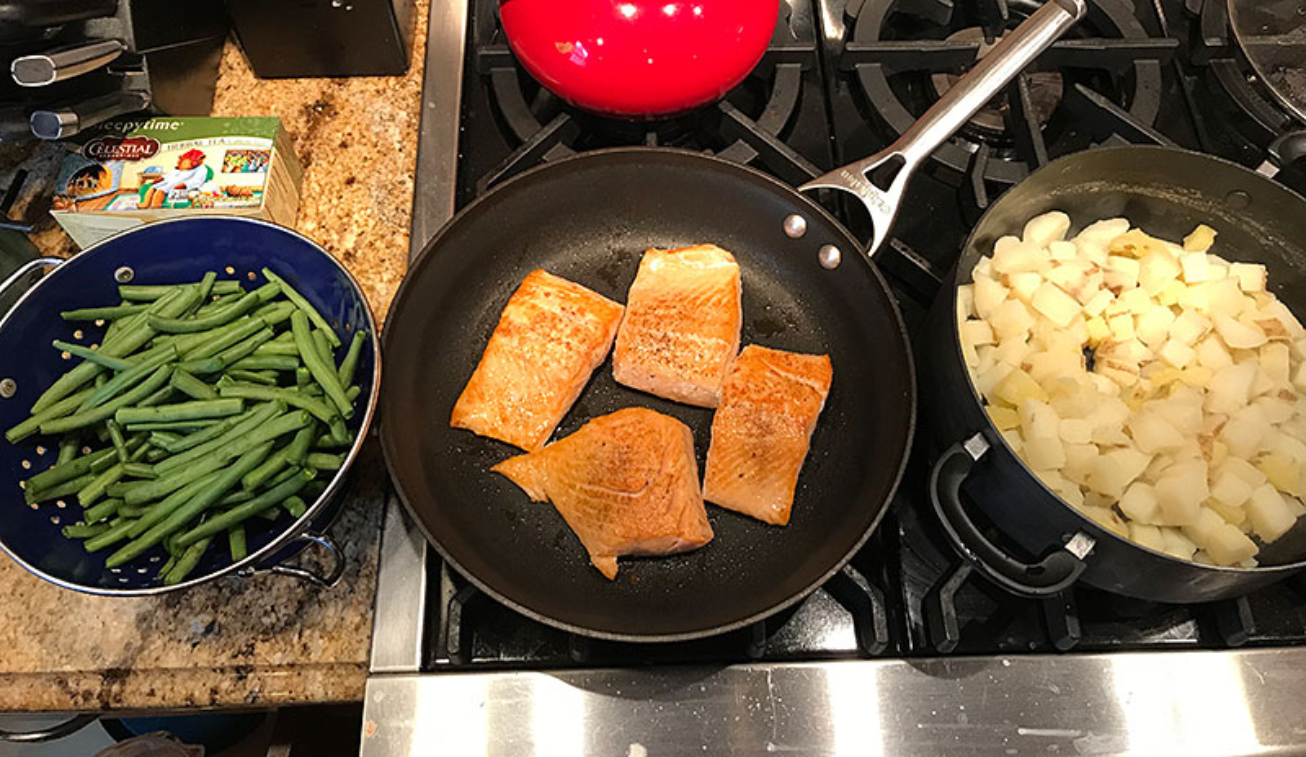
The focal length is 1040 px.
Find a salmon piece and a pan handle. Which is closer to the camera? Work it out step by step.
Salmon piece: at (621, 485), depth ≈ 61.8 cm
Pan handle: at (985, 548), depth ≈ 53.4 cm
Depths: 53.4 < 61.8
Answer: pan handle
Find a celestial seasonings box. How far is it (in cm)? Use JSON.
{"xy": [173, 175], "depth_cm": 65.4}
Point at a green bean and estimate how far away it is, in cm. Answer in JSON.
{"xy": [191, 506], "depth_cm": 54.4}
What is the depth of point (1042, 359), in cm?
61.1
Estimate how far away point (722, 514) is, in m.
0.643
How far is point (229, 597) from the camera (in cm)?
59.7
